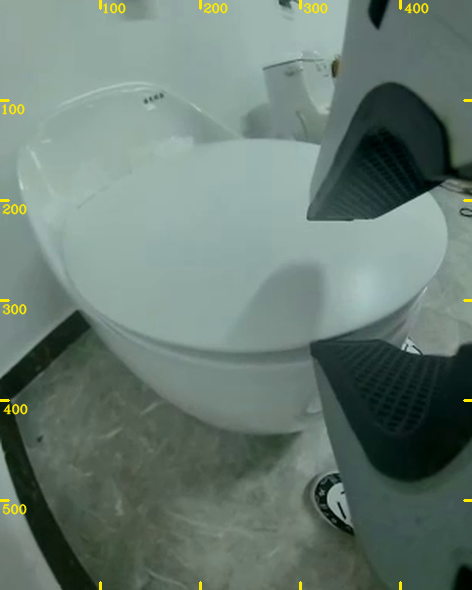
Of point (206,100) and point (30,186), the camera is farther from point (206,100).
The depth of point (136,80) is 535 mm.
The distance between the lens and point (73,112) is 286 mm.
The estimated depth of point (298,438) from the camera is 450 mm.
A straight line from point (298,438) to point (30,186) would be 668 mm long.
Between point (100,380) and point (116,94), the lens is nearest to point (116,94).
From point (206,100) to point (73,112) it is 692 mm.
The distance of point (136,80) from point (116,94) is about 380 mm.
